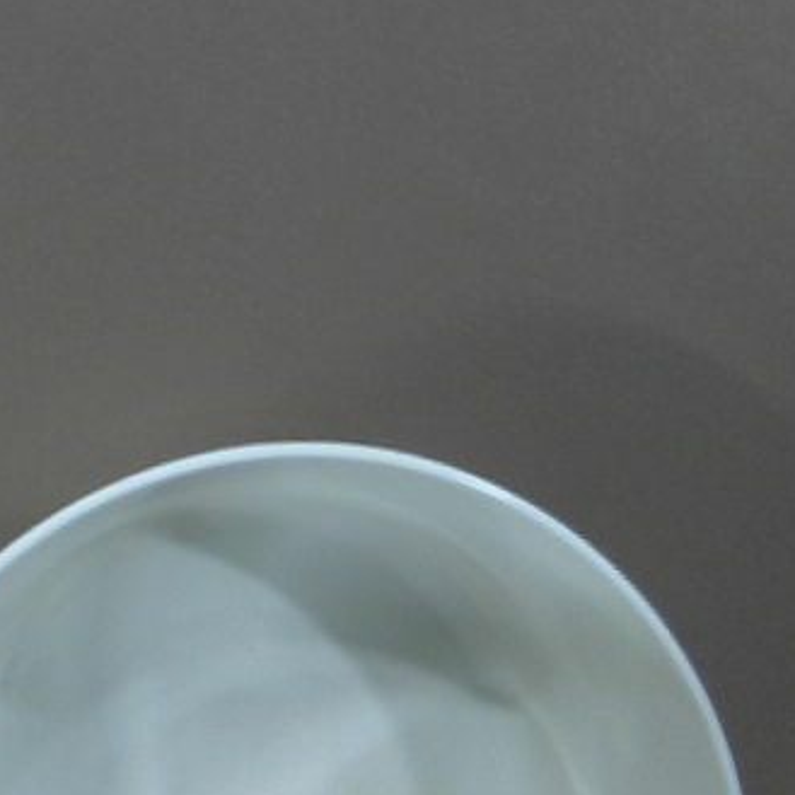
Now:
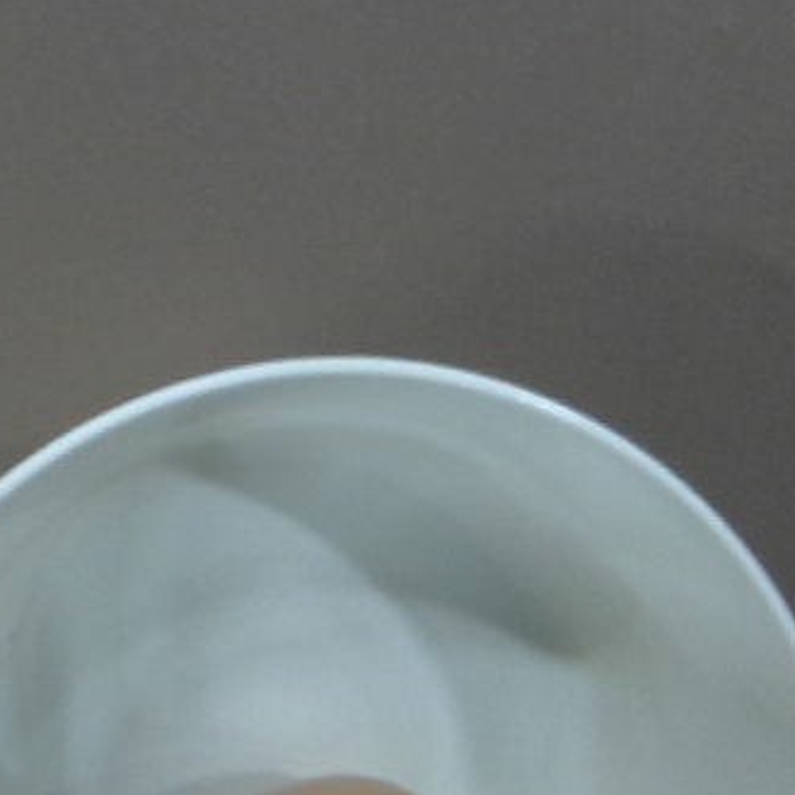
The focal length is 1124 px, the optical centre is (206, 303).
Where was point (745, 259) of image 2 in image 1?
[664, 343]
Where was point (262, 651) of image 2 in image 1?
[229, 698]
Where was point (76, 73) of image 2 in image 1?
[66, 173]
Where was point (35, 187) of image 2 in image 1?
[28, 275]
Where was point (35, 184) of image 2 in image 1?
[28, 272]
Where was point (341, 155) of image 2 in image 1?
[304, 248]
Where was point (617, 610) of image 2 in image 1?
[547, 661]
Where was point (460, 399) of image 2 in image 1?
[405, 477]
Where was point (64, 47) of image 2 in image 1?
[56, 149]
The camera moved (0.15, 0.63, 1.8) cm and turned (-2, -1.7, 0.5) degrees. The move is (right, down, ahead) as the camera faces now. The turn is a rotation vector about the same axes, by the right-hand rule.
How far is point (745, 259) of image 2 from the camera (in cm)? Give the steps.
In image 1: (664, 343)
Lens distortion: small
With the camera's turn undone = (664, 343) rotated by (2, 1.7, -0.5) degrees = (703, 300)
Disparity in x = 703 − 745 = -42 px
Pixels from centre = 703 − 206 = 497 px
Depth = (focal length × move right − pixels from centre × move ahead) ÷ disparity = (1124 × 0.15 − 497 × 1.8) ÷ (-42) = (168.6 − 894.6) ÷ (-42) = -726 ÷ (-42) = 17.3 cm
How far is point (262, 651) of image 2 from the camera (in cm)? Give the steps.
In image 1: (229, 698)
Lens distortion: small
With the camera's turn undone = (229, 698) rotated by (2, 1.7, -0.5) degrees = (265, 654)
Disparity in x = 265 − 262 = 3 px, too small to triangulate
Estimated depth ≈ 16.2 cm
